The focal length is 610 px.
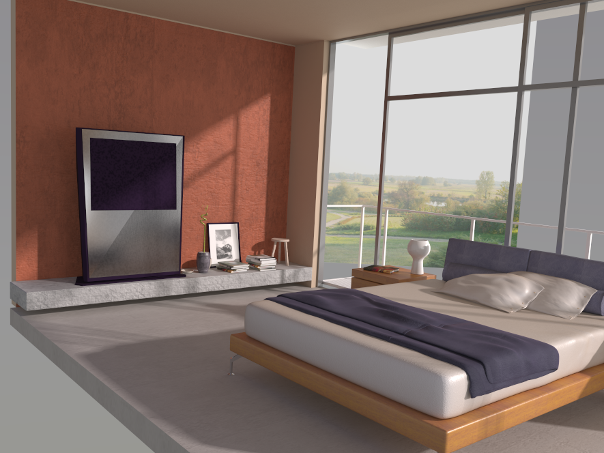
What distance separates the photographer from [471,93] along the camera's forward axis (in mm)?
6152

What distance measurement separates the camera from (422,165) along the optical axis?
2464 centimetres

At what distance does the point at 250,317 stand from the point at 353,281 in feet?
6.55

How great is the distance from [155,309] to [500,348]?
3.94 metres

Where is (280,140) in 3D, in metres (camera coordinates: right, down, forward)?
(-0.28, -1.15, 8.07)

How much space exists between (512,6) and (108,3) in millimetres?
4020

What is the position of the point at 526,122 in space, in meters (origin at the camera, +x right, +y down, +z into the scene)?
(8.98, -4.16, 24.48)

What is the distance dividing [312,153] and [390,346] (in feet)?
15.2

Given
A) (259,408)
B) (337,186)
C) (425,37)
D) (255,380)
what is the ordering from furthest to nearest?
(337,186) > (425,37) > (255,380) > (259,408)

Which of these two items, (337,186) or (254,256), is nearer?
(254,256)

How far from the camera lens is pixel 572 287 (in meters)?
4.67

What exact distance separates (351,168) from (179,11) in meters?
18.4

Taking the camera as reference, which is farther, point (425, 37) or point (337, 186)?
point (337, 186)

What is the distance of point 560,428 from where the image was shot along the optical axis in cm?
388

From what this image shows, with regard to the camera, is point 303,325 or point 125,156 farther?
point 125,156

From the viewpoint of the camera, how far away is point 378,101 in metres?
24.4

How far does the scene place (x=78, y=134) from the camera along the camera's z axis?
19.7 feet

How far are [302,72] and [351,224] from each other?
674 inches

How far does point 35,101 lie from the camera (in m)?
6.04

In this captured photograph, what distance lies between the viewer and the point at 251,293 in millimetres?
7409

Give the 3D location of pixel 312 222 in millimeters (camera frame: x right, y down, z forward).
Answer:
(141, -48, 7866)

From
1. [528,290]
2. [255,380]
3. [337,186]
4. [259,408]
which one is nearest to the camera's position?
[259,408]

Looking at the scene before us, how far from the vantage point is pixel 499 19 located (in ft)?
20.5
